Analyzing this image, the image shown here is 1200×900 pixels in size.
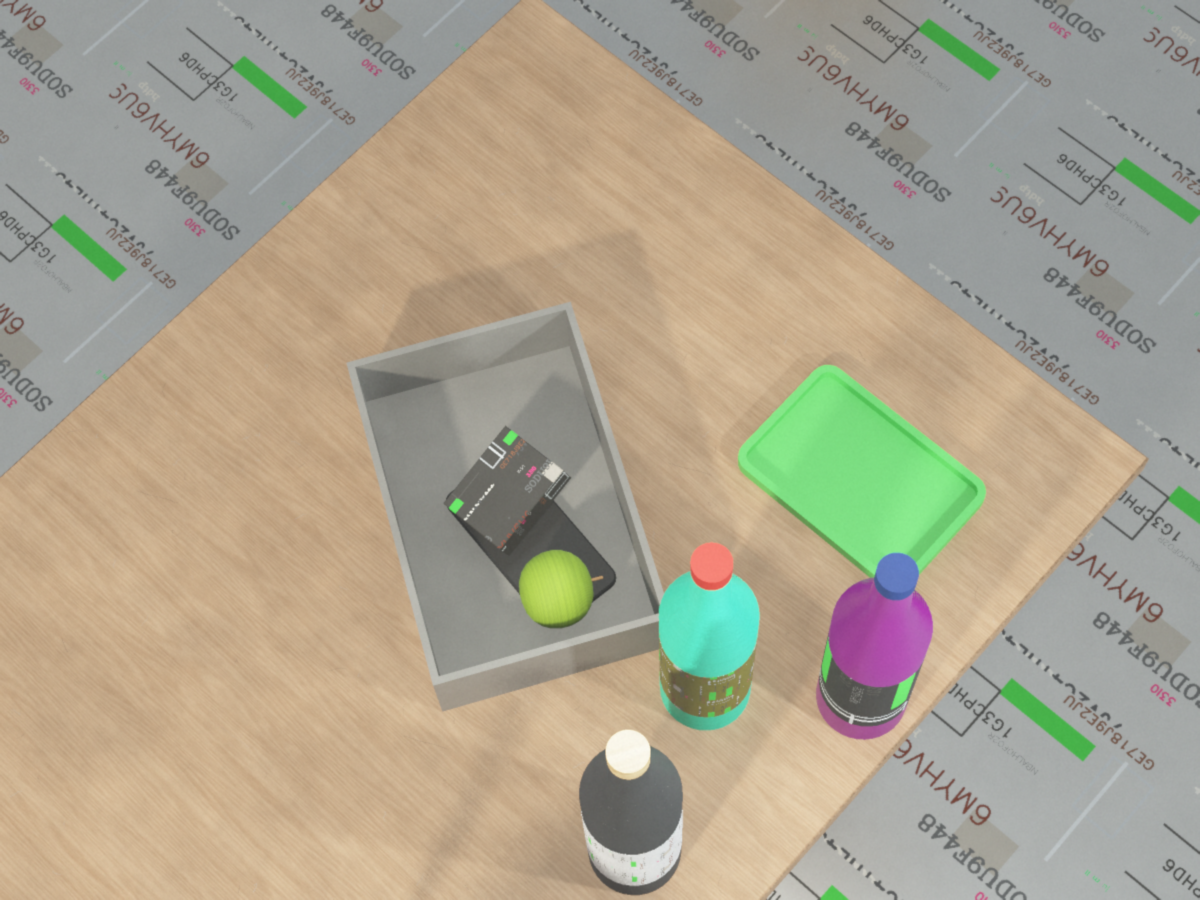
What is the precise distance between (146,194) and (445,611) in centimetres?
140.7

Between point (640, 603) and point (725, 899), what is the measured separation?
259 millimetres

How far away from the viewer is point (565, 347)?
6.171 feet

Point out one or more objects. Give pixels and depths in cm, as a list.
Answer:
- bottle [632,815]: 149.5 cm

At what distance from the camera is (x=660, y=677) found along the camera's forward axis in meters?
1.707

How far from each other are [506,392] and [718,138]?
1.064ft

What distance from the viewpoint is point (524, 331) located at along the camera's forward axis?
1.830 meters

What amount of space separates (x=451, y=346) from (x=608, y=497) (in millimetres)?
188

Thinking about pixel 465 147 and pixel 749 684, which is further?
pixel 465 147

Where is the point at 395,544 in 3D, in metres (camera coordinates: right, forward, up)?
(-0.169, 1.734, -0.078)

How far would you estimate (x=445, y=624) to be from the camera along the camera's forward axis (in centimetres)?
178.2

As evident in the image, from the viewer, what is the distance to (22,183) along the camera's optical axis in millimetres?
3009

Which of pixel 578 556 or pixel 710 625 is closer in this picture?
pixel 710 625

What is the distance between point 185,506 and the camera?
1.835 metres

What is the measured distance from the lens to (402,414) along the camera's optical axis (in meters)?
1.860

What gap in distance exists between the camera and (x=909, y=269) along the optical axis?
2.911 meters

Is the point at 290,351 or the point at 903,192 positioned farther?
the point at 903,192

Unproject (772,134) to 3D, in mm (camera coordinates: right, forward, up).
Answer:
(246, 3003, 451)
